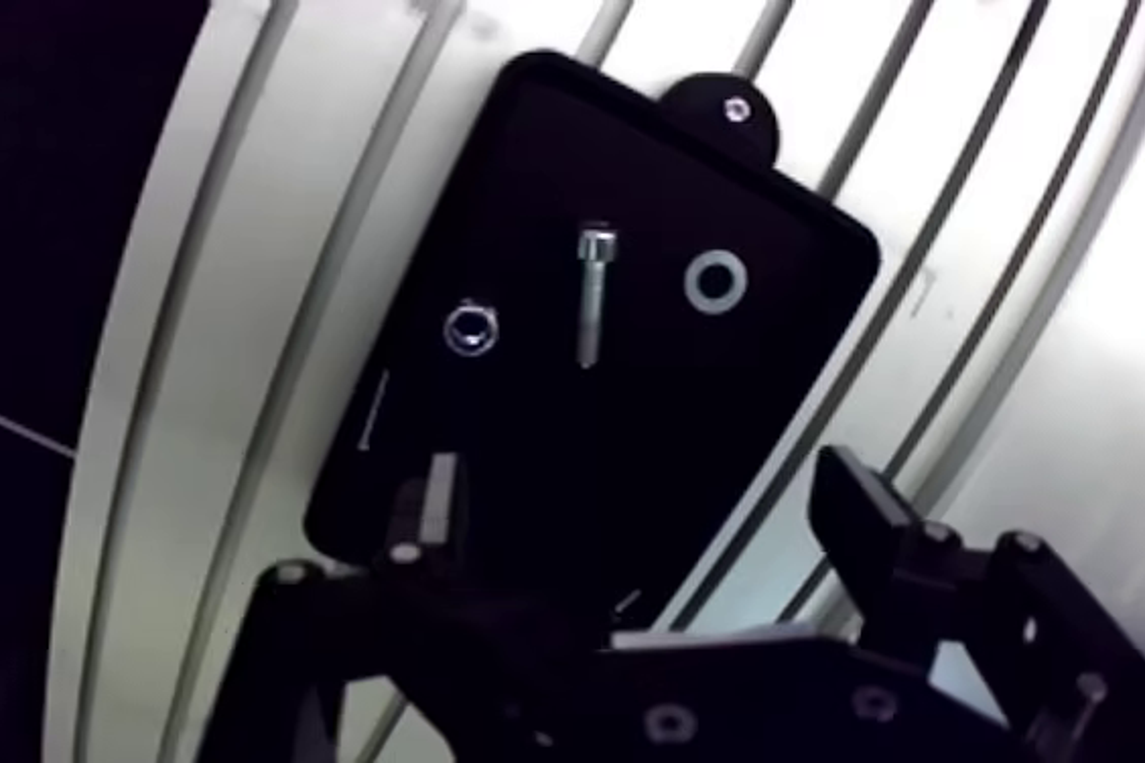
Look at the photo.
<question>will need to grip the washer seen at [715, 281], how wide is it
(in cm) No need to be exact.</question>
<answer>about 2 cm</answer>
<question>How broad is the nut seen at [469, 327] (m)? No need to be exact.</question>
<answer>about 0.02 m</answer>
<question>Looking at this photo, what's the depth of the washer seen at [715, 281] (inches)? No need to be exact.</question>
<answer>about 11 in</answer>
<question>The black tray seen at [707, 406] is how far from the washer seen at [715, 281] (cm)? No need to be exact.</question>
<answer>about 5 cm</answer>
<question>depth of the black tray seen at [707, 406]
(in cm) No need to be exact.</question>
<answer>about 29 cm</answer>
